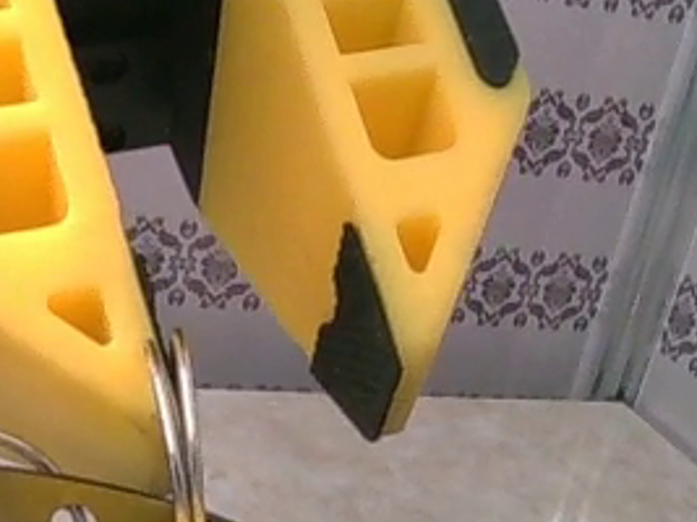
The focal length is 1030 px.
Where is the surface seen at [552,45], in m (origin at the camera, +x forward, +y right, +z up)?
(0.810, 0.154, 0.166)

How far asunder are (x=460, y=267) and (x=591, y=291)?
2.720 ft

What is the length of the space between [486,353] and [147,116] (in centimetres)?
75.7

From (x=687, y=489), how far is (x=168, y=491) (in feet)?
2.390

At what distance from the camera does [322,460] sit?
684mm

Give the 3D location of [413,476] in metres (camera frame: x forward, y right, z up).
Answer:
(0.692, 0.040, -0.140)

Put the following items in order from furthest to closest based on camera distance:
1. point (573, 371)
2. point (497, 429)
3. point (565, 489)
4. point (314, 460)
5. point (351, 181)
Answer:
1. point (573, 371)
2. point (497, 429)
3. point (565, 489)
4. point (314, 460)
5. point (351, 181)

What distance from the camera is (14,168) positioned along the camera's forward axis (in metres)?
0.096

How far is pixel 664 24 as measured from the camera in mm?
838

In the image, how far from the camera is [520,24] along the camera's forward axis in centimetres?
79.3

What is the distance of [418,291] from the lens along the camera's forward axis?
0.341 feet

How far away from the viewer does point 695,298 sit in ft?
2.877

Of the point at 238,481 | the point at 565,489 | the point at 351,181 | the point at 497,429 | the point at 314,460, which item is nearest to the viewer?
the point at 351,181

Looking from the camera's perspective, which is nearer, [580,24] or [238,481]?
[238,481]

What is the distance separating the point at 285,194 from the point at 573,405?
76.3 centimetres

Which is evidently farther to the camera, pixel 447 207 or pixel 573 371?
pixel 573 371

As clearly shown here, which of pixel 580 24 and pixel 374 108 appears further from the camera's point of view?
pixel 580 24

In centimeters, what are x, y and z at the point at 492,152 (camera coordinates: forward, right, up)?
(11.2, 1.5, 1.2)

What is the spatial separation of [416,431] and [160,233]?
23.2 cm

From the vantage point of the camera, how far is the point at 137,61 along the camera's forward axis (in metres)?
0.155

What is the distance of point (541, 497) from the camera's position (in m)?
0.706

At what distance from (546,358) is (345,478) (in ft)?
1.025

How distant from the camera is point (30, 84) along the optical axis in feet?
0.324
